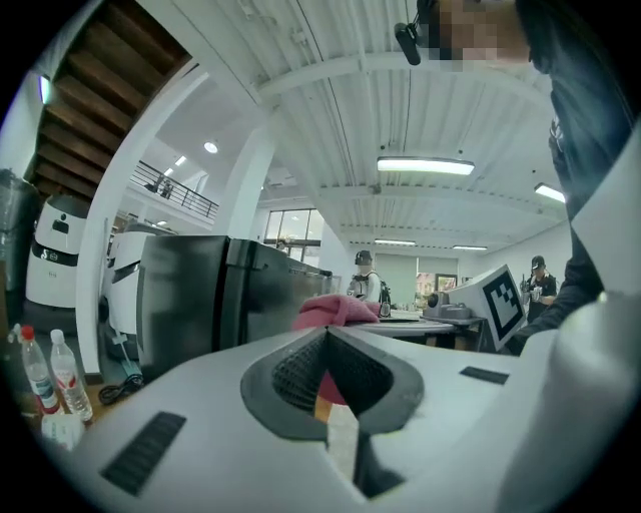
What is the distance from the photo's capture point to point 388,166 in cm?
158.7

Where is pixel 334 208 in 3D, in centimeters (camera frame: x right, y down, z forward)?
(27.0, -103.4, 357.2)

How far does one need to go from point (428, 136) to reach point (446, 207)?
6.198 feet

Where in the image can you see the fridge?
[194,301]

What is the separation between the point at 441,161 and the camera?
1.28 metres

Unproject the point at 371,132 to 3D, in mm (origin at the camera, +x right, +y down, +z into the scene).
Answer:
(564, -1394, 1463)

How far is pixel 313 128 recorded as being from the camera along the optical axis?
1574 millimetres

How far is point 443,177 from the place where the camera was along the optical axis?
1895 millimetres

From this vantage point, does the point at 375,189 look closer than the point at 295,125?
No

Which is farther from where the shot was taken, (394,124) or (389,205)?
(389,205)

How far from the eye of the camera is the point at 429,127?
3.978 ft

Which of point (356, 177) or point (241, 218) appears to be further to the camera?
point (356, 177)

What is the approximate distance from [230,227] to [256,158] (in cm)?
68.4

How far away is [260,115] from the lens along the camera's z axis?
1172 mm

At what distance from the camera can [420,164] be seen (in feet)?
4.67

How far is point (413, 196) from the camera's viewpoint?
2.25 m

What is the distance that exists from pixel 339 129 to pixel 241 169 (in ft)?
4.10

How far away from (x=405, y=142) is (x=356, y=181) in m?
1.09

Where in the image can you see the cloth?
(338, 309)
